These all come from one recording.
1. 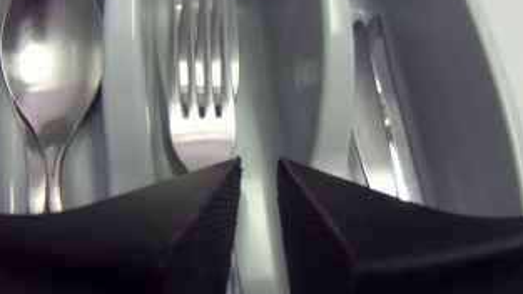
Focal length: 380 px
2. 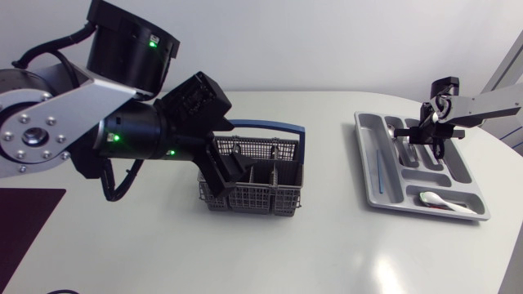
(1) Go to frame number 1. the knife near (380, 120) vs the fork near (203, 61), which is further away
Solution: The knife.
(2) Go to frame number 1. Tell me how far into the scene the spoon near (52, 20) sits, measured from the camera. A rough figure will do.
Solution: 115 millimeters.
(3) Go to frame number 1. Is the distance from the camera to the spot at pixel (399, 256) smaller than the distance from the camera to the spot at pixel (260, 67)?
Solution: Yes.
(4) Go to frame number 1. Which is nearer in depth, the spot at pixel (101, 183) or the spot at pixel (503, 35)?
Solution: The spot at pixel (101, 183).
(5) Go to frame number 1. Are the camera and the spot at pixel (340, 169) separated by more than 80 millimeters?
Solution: Yes.
